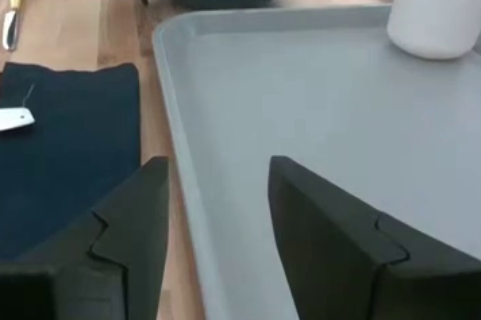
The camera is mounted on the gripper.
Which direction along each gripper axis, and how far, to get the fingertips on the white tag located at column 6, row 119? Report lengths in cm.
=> left by 14.0 centimeters / down by 7.6 centimeters / forward by 20.6 centimeters
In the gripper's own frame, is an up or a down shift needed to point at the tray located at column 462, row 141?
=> down
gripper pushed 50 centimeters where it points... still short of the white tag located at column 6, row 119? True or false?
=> false
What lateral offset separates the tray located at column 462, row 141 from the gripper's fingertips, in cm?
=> right by 20.7 centimeters
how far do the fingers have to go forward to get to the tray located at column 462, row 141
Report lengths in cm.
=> 20.6 centimeters
